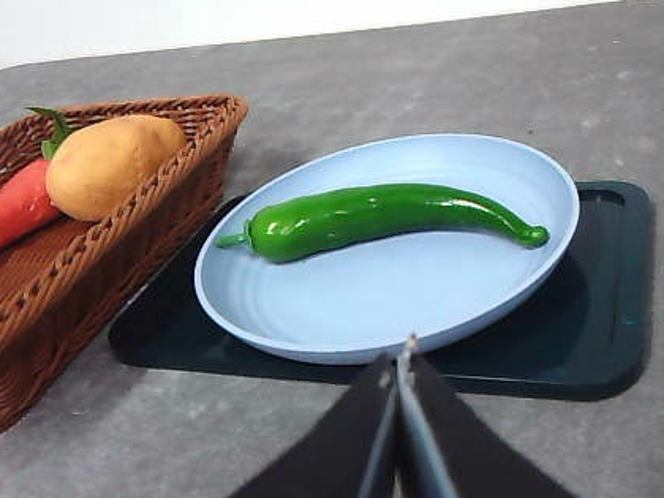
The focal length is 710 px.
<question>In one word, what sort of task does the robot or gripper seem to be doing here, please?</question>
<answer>Manipulation</answer>
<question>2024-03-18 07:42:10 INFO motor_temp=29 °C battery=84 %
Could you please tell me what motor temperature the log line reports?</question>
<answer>The log line reports a motor temperature of 29 °C.</answer>
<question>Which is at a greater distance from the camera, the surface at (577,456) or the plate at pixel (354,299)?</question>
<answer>The plate at pixel (354,299) lies farther out.</answer>
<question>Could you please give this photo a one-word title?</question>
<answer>Produce</answer>
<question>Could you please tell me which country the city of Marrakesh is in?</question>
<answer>Marrakesh is in Morocco.</answer>
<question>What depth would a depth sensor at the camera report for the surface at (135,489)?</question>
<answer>30.0 cm.</answer>
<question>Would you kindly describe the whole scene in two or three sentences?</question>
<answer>A long green pepper lies on a light blue plate, which rests on a dark tray on a grey surface. To the left is a brown woven basket holding a yellowish, potato-like item and a red-orange item with green leaves. The dark tips of a gripper reach in from the bottom of the photo.</answer>
